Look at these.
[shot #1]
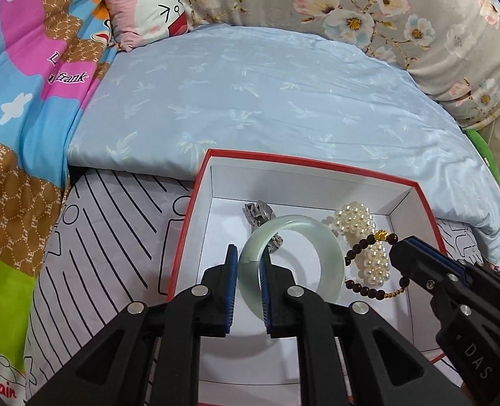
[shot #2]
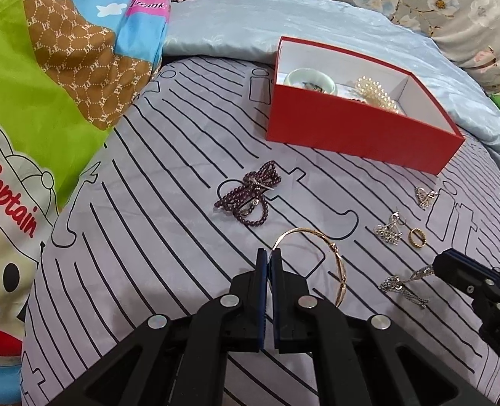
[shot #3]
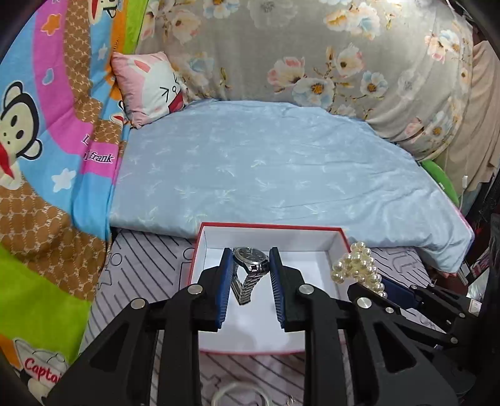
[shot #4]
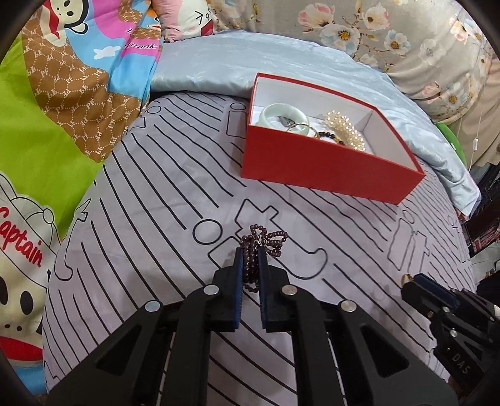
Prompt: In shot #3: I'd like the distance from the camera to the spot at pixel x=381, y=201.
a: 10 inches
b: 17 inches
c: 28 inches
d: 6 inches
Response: b: 17 inches

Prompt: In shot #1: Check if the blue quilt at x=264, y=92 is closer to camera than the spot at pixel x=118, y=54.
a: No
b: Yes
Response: b: Yes

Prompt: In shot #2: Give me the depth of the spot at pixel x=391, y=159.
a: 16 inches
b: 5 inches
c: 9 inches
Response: c: 9 inches

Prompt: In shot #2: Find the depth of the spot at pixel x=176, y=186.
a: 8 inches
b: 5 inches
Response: a: 8 inches

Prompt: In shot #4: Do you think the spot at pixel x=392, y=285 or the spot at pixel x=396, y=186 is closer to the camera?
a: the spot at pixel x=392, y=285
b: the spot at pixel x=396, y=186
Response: a: the spot at pixel x=392, y=285

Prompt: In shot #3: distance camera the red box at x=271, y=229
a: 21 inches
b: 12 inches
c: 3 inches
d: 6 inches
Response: b: 12 inches

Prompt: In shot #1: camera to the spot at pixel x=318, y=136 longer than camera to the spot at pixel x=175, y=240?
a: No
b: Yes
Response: b: Yes

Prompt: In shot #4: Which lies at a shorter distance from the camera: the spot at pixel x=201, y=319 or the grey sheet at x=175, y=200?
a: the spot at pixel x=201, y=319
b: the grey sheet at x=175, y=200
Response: a: the spot at pixel x=201, y=319

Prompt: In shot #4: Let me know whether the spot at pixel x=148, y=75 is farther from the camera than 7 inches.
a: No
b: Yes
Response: b: Yes

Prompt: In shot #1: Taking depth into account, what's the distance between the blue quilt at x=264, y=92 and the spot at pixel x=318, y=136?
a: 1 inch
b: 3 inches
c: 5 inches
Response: c: 5 inches

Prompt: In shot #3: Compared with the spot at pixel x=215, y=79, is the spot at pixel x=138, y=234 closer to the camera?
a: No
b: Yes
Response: b: Yes

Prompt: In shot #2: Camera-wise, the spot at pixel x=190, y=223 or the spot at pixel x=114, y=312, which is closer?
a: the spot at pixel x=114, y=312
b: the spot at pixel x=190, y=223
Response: a: the spot at pixel x=114, y=312

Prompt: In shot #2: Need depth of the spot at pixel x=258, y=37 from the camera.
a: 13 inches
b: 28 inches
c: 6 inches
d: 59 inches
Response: a: 13 inches

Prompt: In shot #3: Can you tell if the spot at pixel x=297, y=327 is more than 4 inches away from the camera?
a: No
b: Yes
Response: a: No

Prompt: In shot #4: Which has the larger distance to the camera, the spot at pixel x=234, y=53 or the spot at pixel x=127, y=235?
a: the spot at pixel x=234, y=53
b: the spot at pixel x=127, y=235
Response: a: the spot at pixel x=234, y=53

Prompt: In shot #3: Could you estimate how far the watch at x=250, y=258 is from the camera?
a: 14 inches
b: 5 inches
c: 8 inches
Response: b: 5 inches

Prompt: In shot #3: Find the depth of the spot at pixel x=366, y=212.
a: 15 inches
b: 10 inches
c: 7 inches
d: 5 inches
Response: a: 15 inches

